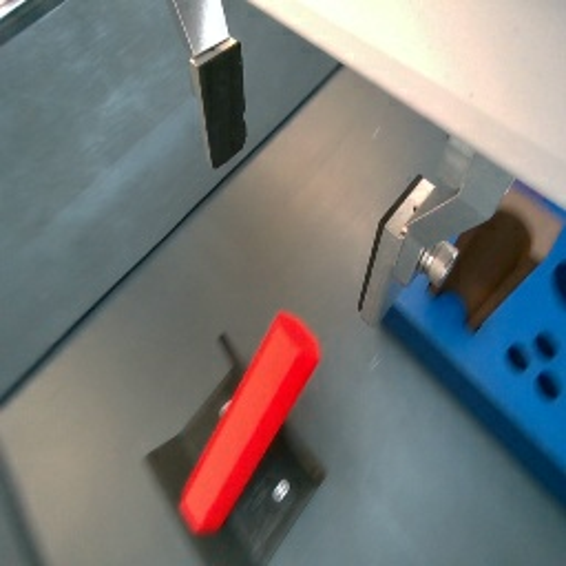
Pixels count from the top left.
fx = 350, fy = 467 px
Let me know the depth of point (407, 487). It's about 12.3 in away.
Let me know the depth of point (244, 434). It's about 10.1 in away.
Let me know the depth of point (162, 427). It's about 13.6 in away.
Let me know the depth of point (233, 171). It's about 17.5 in away.
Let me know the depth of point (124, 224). It's about 15.4 in away.
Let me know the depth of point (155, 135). It's about 15.6 in away.
